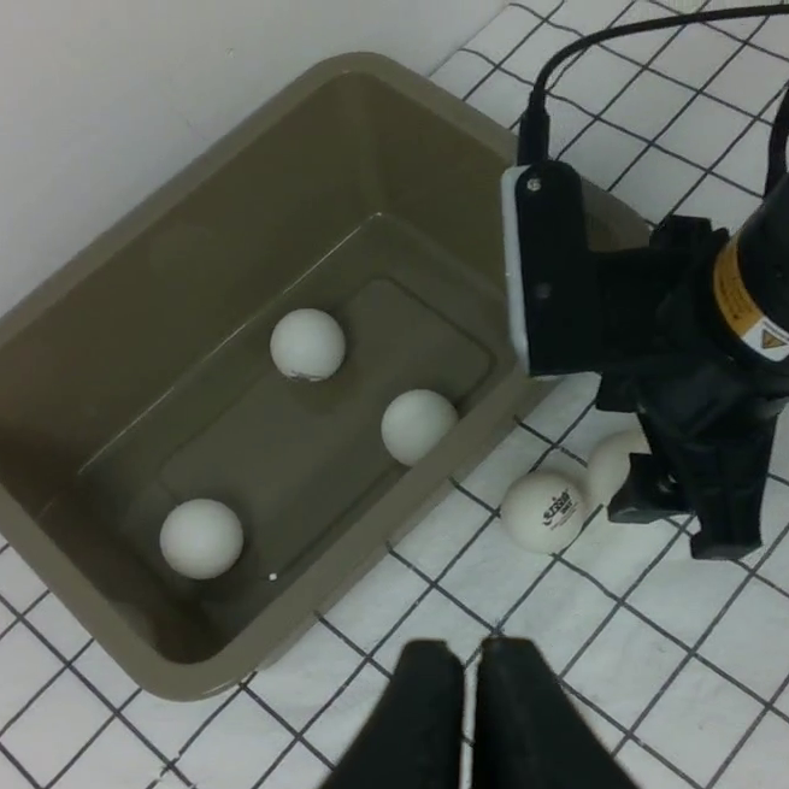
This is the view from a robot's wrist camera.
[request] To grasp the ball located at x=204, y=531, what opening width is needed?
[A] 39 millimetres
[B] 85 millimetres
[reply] [A] 39 millimetres
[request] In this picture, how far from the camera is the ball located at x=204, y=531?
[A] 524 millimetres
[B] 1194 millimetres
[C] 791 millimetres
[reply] [A] 524 millimetres
